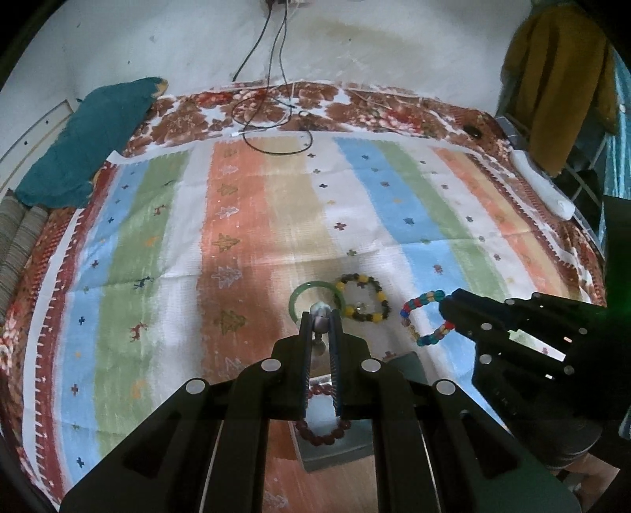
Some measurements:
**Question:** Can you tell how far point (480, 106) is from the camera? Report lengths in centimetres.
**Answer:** Approximately 87.9 cm.

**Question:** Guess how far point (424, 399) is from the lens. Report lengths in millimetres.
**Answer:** I'd say 67 mm.

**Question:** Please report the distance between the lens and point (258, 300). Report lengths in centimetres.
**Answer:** It's about 30.8 cm away.

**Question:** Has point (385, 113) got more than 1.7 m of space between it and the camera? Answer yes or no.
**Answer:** No.

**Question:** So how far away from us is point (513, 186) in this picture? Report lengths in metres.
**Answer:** 0.664 m, roughly.

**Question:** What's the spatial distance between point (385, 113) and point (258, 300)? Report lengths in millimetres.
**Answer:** I'd say 797 mm.

